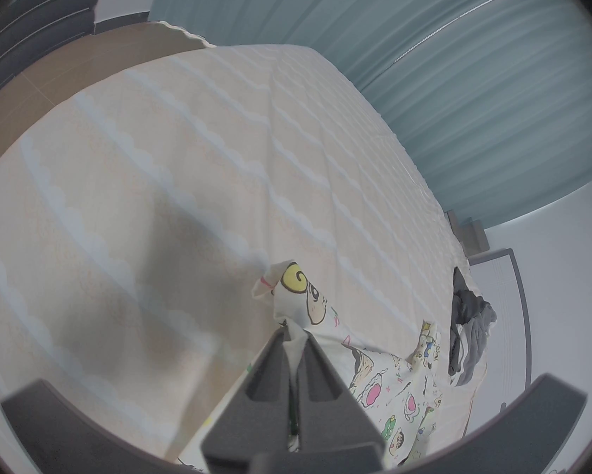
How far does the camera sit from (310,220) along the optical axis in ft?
0.705

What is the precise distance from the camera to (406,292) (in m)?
0.320

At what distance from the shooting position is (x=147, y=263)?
4.20 inches

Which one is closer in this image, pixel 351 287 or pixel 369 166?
pixel 351 287

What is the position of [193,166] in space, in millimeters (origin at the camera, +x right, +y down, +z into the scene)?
(-95, -65, 149)

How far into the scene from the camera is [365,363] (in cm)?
16.0

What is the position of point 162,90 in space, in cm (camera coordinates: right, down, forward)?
(-15.6, -17.2, 14.7)

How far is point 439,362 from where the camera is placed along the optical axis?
14.26 inches

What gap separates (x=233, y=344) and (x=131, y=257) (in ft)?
0.322

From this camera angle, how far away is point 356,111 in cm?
52.3

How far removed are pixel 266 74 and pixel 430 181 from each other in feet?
4.670

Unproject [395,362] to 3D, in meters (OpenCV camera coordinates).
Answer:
(0.140, 0.177, 0.206)

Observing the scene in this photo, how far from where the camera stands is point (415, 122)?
89.0 cm

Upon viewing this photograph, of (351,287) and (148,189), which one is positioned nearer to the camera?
(148,189)

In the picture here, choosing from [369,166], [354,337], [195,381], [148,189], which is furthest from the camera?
[369,166]

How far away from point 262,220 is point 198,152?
3.71 inches

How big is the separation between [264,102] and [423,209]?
0.666m

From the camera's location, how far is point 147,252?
10.9cm

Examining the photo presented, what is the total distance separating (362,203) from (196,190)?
26.3 centimetres

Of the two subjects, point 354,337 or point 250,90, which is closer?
point 354,337

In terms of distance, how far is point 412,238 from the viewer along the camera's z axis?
429 mm

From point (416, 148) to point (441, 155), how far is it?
7.72 inches

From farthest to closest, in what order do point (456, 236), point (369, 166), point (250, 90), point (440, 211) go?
point (456, 236), point (440, 211), point (369, 166), point (250, 90)
